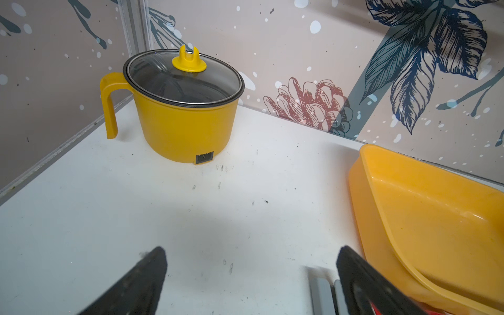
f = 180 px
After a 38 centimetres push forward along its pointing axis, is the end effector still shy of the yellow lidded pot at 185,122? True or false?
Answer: false
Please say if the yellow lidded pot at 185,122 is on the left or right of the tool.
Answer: left
